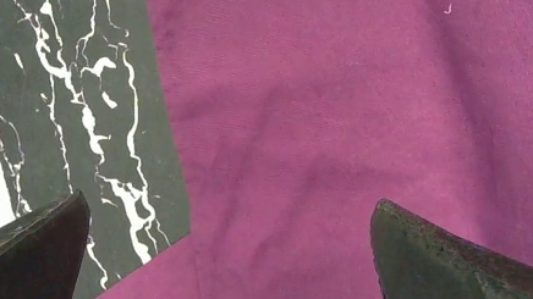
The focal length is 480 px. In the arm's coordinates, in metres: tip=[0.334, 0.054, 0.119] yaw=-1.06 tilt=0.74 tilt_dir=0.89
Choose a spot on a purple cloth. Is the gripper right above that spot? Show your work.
Purple cloth: pixel (400, 28)
Spot straight below the gripper: (295, 148)
Offset right in the picture ≈ 0.047 m
Offset up in the picture ≈ 0.060 m
Picture right, in the arm's axes = (cos(yaw), sin(yaw)) = (cos(-1.06), sin(-1.06)) = (0.489, -0.872)
Picture up, in the arm's axes = (-sin(yaw), cos(yaw)) = (0.872, 0.489)
Move = offset right * picture right + offset up * picture up = 0.047 * (0.489, -0.872) + 0.060 * (0.872, 0.489) = (0.075, -0.012) m
Goal = tip + move = (0.334, 0.054) + (0.075, -0.012) = (0.409, 0.042) m
Distance to move = sqrt(0.075^2 + (-0.012)^2) = 0.076 m
Lined up (within 0.02 m)? 0.076 >= 0.02, so no
